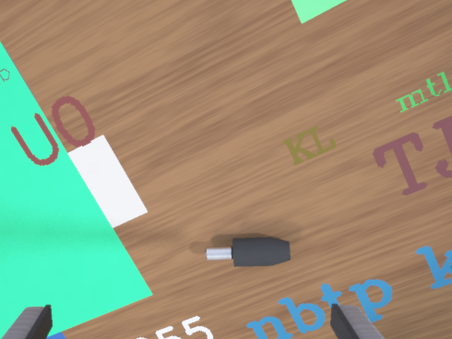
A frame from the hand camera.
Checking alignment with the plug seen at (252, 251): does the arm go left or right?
right
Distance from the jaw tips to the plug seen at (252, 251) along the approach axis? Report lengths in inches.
approx. 1.9 inches
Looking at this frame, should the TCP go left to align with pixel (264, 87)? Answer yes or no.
no
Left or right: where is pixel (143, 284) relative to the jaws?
left
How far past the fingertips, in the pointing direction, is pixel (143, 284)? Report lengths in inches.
approx. 2.6 inches
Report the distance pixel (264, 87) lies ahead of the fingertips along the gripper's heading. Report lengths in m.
approx. 0.053 metres
